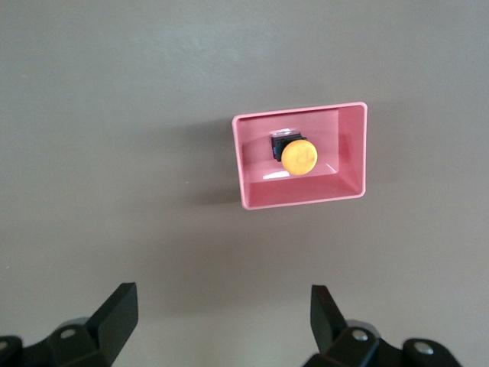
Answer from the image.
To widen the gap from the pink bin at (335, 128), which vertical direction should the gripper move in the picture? down
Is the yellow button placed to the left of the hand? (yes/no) no
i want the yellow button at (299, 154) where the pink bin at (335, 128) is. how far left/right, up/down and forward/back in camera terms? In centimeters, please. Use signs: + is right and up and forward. (+5.9, +4.2, +7.2)
